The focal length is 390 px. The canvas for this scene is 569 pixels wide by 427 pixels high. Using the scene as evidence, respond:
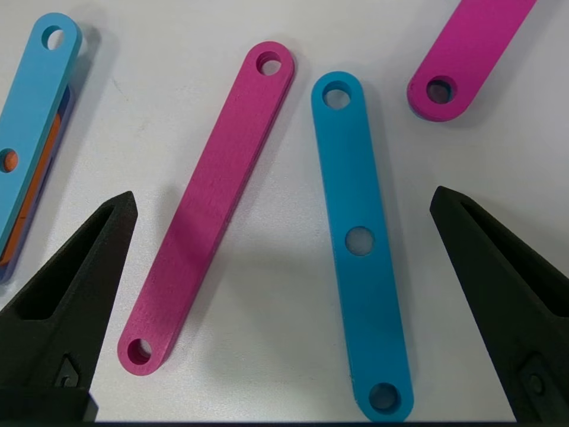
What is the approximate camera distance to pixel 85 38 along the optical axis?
0.152m

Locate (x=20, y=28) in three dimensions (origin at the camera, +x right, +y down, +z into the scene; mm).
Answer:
(-112, -79, 155)

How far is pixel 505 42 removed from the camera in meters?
0.126

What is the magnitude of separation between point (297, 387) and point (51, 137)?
0.131 m

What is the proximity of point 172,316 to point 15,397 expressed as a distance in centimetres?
7.5

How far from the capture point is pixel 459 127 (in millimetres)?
137

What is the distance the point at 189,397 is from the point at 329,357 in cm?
5.2

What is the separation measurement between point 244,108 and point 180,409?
0.110 meters

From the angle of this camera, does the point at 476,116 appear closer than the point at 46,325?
No

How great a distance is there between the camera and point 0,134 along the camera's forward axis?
139 mm

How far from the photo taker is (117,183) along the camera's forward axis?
14.5cm

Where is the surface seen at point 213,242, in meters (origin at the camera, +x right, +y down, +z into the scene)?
(-0.025, 0.010, 0.133)

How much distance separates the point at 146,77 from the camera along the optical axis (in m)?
0.148

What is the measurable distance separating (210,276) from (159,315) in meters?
0.022

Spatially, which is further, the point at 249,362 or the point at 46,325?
the point at 249,362

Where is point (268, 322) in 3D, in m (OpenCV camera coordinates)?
(-0.006, 0.038, 0.135)

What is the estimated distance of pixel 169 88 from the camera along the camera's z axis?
147 millimetres

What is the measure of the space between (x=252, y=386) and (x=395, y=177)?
0.288ft

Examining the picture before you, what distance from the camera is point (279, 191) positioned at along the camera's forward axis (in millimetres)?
140

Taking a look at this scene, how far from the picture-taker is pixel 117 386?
137mm
